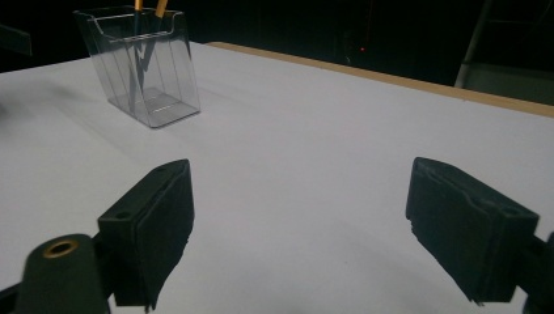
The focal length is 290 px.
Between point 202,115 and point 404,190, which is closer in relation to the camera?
point 404,190

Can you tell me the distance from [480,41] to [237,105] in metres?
1.509

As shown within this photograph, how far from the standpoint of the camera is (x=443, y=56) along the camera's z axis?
1.461 metres

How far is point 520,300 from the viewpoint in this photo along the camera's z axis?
12.2 cm

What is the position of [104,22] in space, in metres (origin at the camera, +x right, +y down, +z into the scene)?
(-0.177, -0.138, 0.289)

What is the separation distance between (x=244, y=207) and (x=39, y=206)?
0.143 meters

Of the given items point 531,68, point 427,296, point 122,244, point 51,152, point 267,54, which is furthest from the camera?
point 531,68

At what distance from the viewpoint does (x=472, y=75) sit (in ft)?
4.675

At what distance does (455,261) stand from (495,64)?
167.6 cm

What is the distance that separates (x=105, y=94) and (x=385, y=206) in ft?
1.209

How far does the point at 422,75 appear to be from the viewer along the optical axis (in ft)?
5.108

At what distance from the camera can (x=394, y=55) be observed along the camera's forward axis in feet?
5.637

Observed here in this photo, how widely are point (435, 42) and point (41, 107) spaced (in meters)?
1.652

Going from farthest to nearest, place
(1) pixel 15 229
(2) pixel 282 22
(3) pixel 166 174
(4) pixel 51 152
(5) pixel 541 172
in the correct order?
(2) pixel 282 22 > (4) pixel 51 152 > (5) pixel 541 172 > (1) pixel 15 229 > (3) pixel 166 174

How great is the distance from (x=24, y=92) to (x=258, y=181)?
0.388 m

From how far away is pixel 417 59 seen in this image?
1532 millimetres

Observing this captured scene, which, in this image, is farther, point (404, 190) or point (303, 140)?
point (303, 140)

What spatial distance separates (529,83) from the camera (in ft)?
4.203

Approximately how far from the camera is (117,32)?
30.1cm

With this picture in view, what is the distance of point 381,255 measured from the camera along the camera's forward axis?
0.157 m

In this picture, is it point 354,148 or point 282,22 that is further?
point 282,22

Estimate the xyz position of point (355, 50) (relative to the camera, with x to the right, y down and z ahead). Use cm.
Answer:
(54.3, -73.7, 196.4)

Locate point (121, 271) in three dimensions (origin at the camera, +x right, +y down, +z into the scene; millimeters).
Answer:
(-35, 26, 63)
